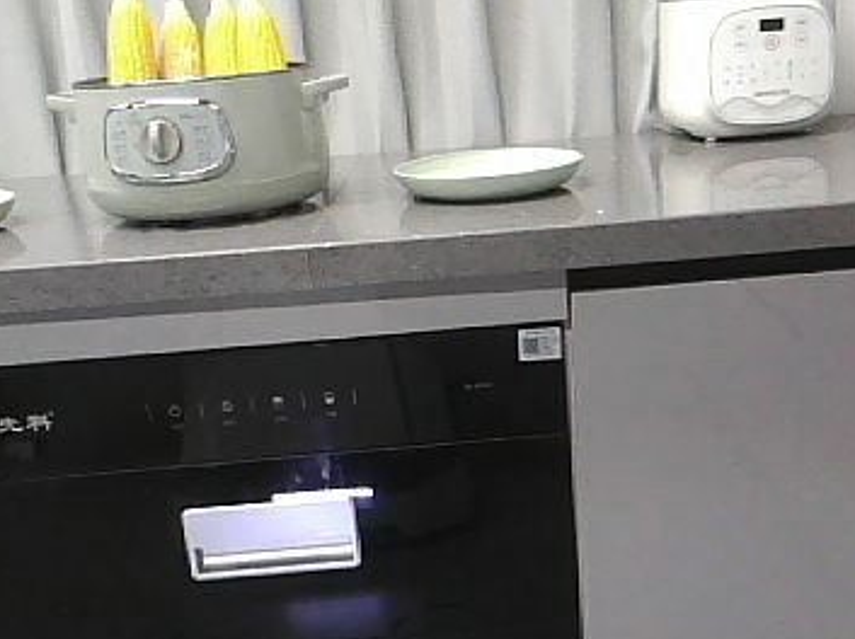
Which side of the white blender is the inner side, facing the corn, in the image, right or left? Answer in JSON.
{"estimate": "left"}

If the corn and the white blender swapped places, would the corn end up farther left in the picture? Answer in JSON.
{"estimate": "no"}

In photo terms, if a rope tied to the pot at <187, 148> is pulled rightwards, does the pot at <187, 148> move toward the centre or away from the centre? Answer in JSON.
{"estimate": "toward the centre"}

